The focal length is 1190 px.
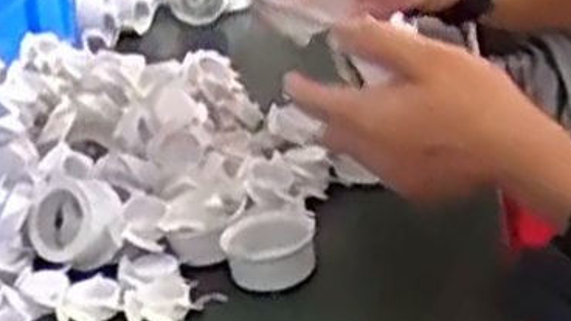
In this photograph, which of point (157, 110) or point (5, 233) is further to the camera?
point (157, 110)

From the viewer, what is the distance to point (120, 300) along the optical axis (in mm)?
657

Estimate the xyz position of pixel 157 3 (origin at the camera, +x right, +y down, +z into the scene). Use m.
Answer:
(-0.112, -0.138, 1.088)

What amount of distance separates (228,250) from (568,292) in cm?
20.3

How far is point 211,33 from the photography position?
1.084 meters

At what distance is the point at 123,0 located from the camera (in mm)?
1050

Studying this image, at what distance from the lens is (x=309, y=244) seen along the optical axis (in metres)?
0.680

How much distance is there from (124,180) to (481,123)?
23.3 cm

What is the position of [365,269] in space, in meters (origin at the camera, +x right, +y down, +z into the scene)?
(0.044, 0.060, 0.656)

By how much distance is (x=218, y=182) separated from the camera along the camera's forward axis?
2.390 feet

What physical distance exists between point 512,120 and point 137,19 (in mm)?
539

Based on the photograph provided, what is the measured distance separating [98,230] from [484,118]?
23.5 centimetres

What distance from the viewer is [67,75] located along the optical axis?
32.06 inches

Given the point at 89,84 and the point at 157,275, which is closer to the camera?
the point at 157,275

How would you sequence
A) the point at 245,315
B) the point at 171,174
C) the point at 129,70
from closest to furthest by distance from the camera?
the point at 245,315 < the point at 171,174 < the point at 129,70

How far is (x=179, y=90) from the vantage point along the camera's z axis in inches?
30.90

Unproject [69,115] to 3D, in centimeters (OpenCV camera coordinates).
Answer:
(-13.6, -2.8, 77.7)

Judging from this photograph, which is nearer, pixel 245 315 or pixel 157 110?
pixel 245 315

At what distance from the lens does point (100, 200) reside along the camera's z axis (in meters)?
0.693

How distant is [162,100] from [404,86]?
0.736 feet

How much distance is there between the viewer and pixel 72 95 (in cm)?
80.2

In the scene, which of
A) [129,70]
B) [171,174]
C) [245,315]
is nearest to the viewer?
[245,315]

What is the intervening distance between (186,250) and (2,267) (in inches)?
4.04
